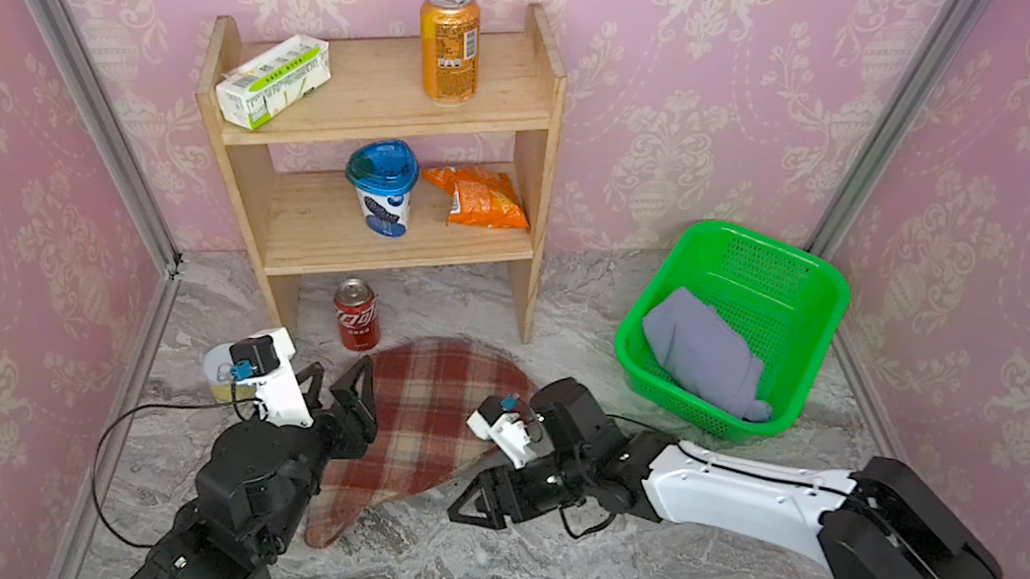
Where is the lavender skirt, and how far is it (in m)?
(703, 352), 0.996 m
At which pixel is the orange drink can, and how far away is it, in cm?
(452, 44), 72.4 cm
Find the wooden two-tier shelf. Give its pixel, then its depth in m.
(295, 225), 0.973 m
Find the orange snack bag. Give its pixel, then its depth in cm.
(479, 198), 91.8 cm
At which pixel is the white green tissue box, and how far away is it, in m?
(273, 81), 0.747 m
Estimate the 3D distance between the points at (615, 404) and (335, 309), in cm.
45.1
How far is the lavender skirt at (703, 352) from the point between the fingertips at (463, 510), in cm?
43.6
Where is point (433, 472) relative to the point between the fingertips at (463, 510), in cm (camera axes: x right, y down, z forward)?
-4.0, -2.5, 9.7
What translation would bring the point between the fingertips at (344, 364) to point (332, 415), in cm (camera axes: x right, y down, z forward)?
0.8, 3.8, -10.9
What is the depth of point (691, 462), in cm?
61.2
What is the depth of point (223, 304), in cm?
116.8
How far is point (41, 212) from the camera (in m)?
0.902
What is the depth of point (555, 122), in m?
0.776
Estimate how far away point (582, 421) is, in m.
0.693
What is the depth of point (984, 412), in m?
0.881
